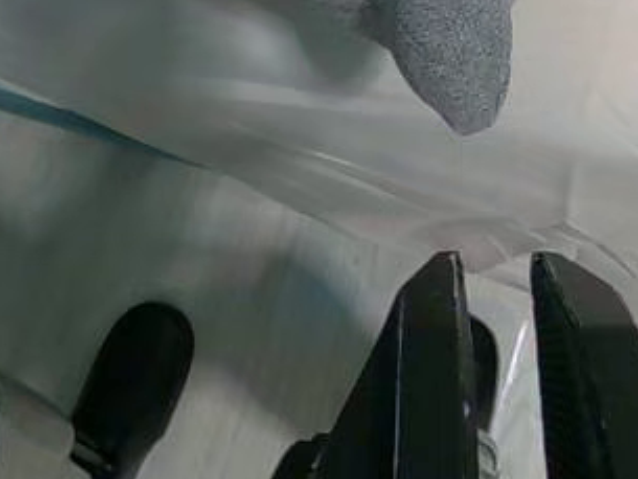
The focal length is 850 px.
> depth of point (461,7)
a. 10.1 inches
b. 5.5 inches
b.
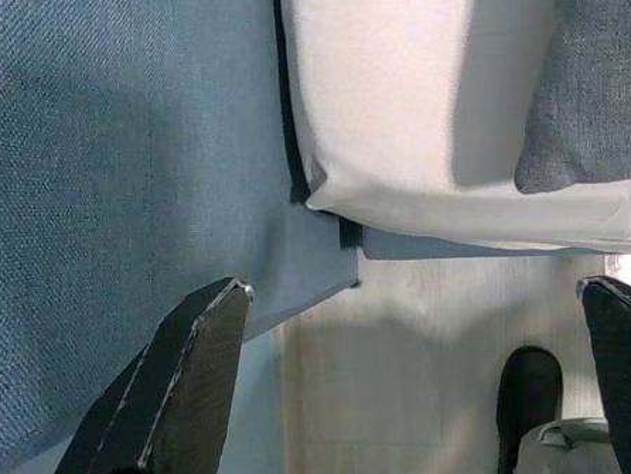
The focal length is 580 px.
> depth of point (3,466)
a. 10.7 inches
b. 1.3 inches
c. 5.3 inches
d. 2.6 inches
c.
